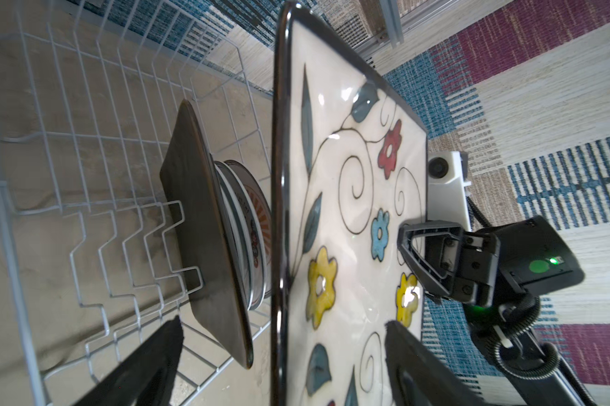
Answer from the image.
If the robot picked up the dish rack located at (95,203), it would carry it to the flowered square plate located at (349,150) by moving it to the right in the frame.
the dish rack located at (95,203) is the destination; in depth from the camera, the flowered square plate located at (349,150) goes farther
